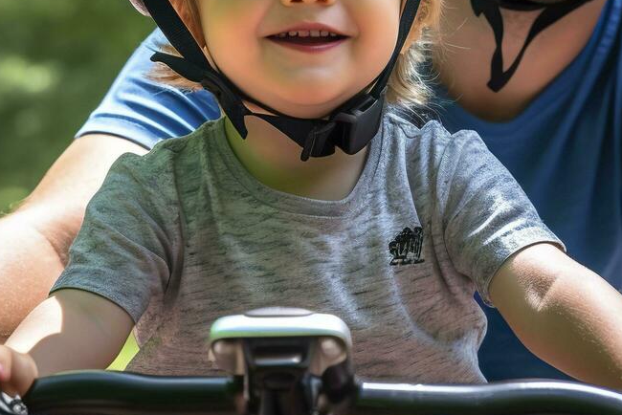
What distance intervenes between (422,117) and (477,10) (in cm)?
50

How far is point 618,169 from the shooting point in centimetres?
333

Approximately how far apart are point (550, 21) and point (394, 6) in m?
1.02

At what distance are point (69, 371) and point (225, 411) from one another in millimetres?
268

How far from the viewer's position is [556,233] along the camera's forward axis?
10.8ft

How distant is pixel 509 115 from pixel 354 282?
114 centimetres

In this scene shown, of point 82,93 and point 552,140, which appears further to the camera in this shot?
point 82,93

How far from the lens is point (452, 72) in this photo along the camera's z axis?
3.51 meters

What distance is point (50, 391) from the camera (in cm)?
190

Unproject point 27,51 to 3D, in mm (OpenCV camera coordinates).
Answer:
(-2916, -1613, 15339)

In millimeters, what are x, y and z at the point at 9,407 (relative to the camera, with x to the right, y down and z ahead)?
(-368, 244, 1851)

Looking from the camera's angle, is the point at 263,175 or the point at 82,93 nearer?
the point at 263,175

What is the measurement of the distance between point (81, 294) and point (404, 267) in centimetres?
53

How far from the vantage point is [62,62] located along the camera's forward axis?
49.2 ft

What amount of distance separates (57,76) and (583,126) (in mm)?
12368

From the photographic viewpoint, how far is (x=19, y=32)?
15.8 metres

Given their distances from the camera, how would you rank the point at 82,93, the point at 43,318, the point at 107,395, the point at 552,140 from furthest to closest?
1. the point at 82,93
2. the point at 552,140
3. the point at 43,318
4. the point at 107,395

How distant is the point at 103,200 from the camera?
2.49m

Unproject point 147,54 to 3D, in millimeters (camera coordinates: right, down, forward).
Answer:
(-362, -341, 3295)

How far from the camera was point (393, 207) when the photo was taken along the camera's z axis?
8.31ft

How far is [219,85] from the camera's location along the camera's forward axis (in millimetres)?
2509

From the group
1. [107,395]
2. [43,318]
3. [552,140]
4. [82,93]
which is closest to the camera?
[107,395]
